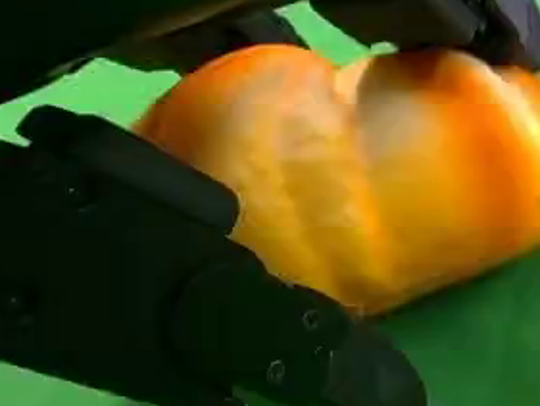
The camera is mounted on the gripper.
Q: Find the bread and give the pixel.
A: (387, 168)
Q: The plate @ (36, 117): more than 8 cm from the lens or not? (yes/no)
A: Plate not visible.
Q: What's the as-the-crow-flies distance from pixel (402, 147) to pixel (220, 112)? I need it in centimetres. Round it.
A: 3
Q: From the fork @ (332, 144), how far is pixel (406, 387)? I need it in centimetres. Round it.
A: No fork in this image.
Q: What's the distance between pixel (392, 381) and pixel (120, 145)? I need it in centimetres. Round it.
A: 6
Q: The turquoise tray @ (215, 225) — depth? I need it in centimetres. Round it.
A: Not found.
